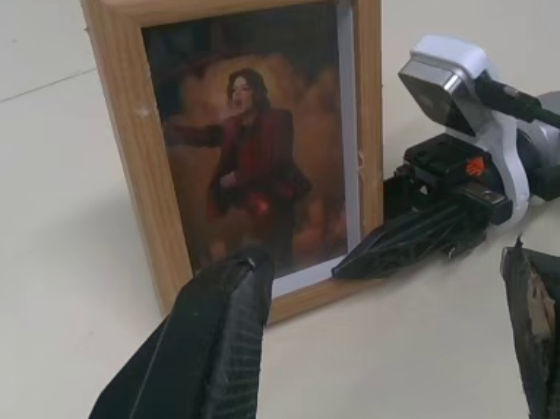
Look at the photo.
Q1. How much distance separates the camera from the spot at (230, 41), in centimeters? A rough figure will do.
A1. Approx. 22 cm

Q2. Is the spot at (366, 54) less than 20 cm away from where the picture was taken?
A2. Nope

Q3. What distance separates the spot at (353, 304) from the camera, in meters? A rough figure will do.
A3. Approx. 0.30 m

